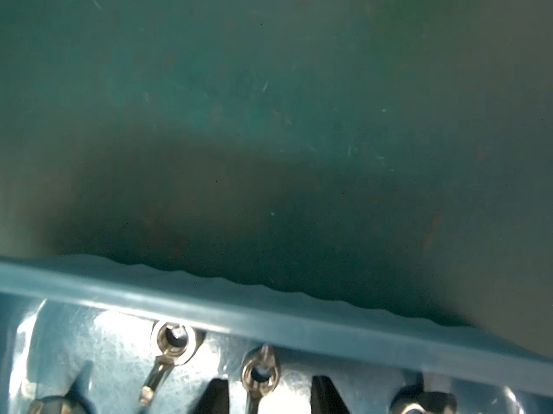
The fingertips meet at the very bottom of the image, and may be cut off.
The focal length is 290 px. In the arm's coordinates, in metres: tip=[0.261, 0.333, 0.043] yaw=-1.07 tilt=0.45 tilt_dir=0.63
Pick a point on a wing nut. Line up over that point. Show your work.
Wing nut: pixel (258, 375)
Spot straight below the gripper: (265, 367)
Offset right in the picture ≈ -0.003 m
Offset up in the picture ≈ -0.005 m
Picture right, in the arm's axes = (cos(yaw), sin(yaw)) = (cos(-1.07), sin(-1.07)) = (0.480, -0.877)
Picture up, in the arm's axes = (-sin(yaw), cos(yaw)) = (0.877, 0.480)
Move = offset right * picture right + offset up * picture up = -0.003 * (0.480, -0.877) + (-0.005) * (0.877, 0.480) = (-0.006, 0.000) m
New position = tip + move = (0.261, 0.333) + (-0.006, 0.000) = (0.255, 0.333) m
Length of the move = sqrt((-0.006)^2 + 0.000^2) = 0.006 m
Lined up to begin with (within 0.02 m)? 0.006 < 0.02, so yes
